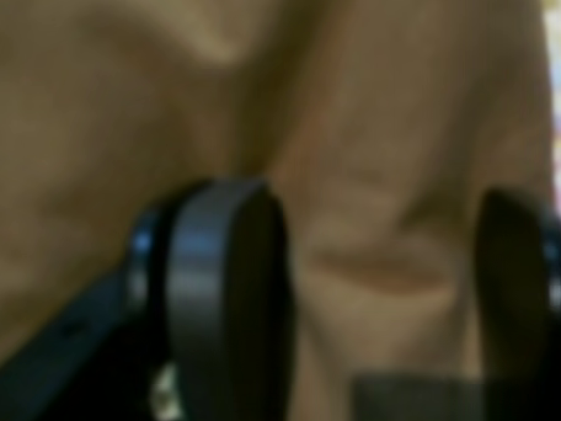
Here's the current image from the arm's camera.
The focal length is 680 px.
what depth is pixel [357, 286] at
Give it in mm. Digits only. 104
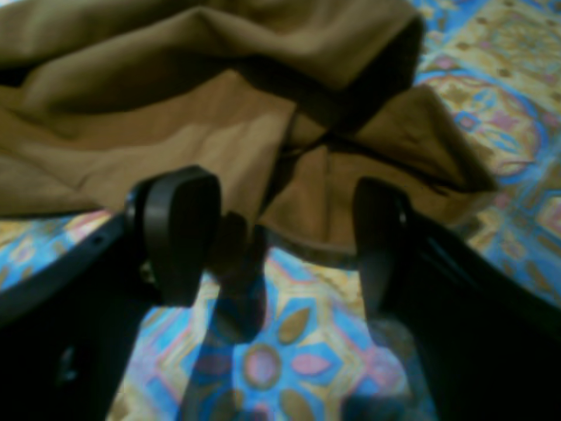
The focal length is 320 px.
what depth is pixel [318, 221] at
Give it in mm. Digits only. 140
